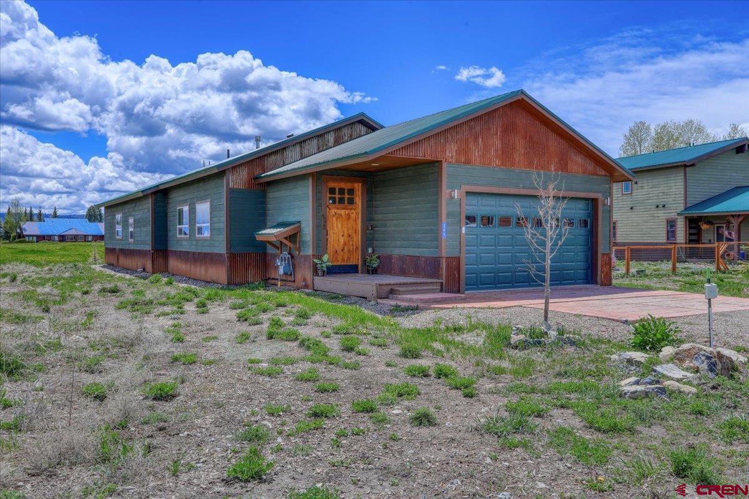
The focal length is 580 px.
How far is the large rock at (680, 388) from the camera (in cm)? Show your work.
Opposite edges: (663, 382), (696, 393)
Actual size ≈ 34.4 cm
Apparent size = √((696 - 663)² + (393 - 382)²) = 35 px
Distance = focal length · actual size / apparent size = 580 · 34.4 / 35 = 570.1 cm
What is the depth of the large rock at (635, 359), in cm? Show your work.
Opposite edges: (617, 355), (646, 360)
Actual size ≈ 34.4 cm
Apparent size = √((646 - 617)² + (360 - 355)²) = 29 px
Distance = focal length · actual size / apparent size = 580 · 34.4 / 29 = 688.0 cm
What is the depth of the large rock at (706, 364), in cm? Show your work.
Opposite edges: (697, 353), (716, 376)
Actual size ≈ 32.2 cm
Apparent size = √((716 - 697)² + (376 - 353)²) = 30 px
Distance = focal length · actual size / apparent size = 580 · 32.2 / 30 = 622.5 cm
